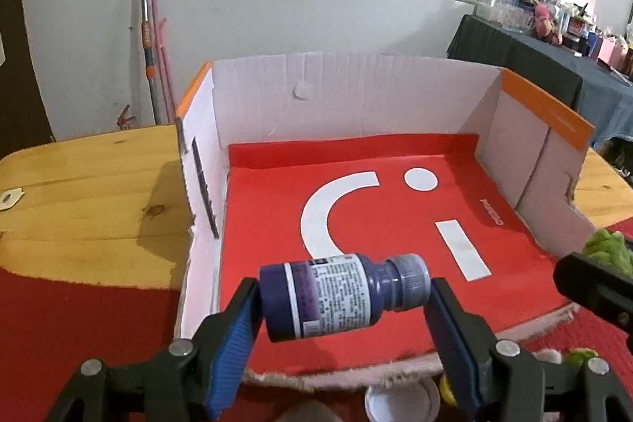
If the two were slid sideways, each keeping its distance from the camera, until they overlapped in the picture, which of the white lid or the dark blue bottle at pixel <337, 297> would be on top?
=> the dark blue bottle
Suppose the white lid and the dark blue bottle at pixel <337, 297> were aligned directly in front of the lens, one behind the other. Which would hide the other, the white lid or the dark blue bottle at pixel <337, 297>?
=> the dark blue bottle
